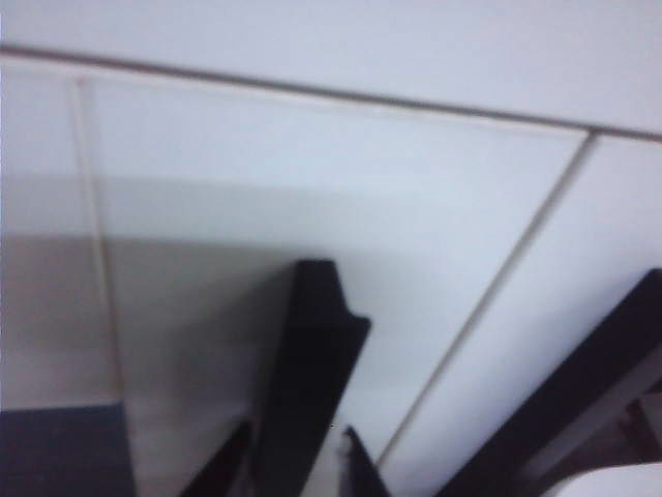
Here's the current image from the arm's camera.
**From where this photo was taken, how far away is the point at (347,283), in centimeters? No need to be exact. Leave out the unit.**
8

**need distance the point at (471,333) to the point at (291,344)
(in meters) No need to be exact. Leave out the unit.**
0.04

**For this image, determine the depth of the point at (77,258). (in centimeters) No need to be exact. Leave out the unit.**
7

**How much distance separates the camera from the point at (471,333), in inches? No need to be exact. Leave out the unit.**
4

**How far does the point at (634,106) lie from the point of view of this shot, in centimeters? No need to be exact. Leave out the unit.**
6

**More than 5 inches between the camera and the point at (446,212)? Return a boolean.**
false

